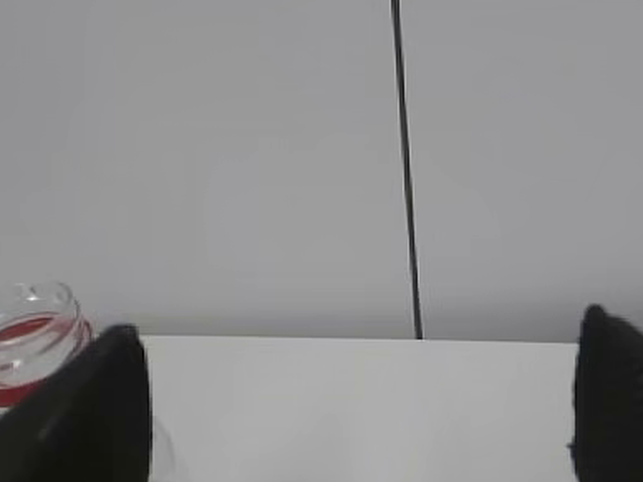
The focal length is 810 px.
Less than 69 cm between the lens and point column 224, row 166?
yes
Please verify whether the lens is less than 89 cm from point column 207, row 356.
yes
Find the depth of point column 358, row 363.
Point column 358, row 363 sits about 52.5 cm away.
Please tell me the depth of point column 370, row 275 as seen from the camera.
The depth is 54.0 cm.
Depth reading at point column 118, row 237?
It's about 55.9 cm away.
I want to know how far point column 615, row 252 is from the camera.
Its depth is about 50.3 cm.
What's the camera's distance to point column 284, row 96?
Roughly 48.3 cm from the viewpoint.
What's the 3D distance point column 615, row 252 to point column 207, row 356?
Somewhere around 27.3 cm.
